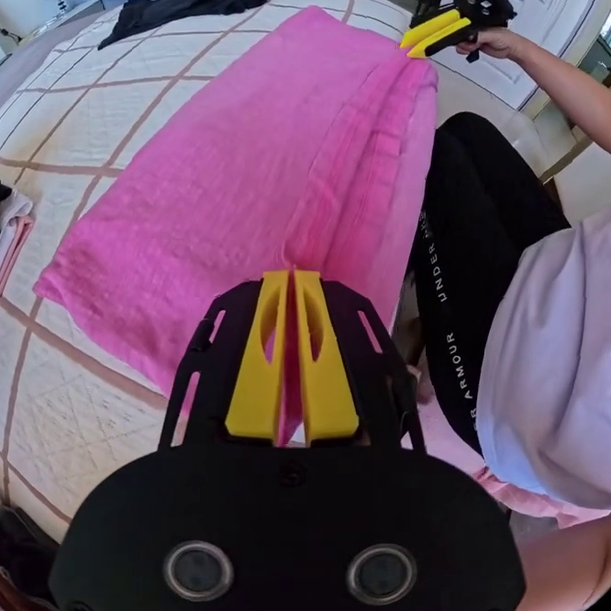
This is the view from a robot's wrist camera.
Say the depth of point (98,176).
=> approximately 0.20 meters
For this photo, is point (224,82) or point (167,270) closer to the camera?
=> point (167,270)
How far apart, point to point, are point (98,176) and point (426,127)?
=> approximately 0.39 meters
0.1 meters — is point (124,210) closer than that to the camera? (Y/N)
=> N
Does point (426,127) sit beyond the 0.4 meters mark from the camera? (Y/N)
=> N
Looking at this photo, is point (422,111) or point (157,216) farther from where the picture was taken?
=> point (422,111)
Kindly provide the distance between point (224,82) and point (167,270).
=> approximately 0.25 meters
